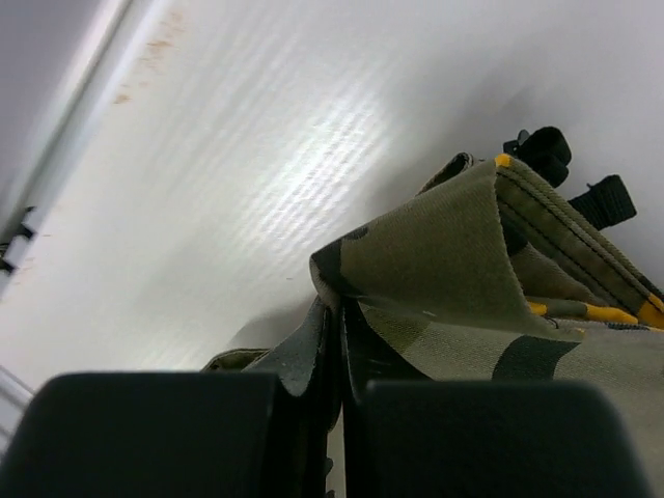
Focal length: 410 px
Determine whether the spot at pixel (111, 187) is located at a distance greater than 40 cm from the camera. Yes or no? Answer: No
Between the spot at pixel (482, 137) and the spot at pixel (333, 286), which is nearer the lens? Reply in plain English. Answer: The nearer one is the spot at pixel (333, 286).
Depth estimate for the spot at pixel (468, 346), please. (in cm) Reply in plain English. Answer: Approximately 13.3 cm.
What's the depth of the spot at pixel (180, 99) in this frame (cm)? Reply in plain English. Answer: It's roughly 18.0 cm from the lens.
Is the spot at pixel (91, 224) in excess of 40 cm from the lens? Yes or no? Answer: No
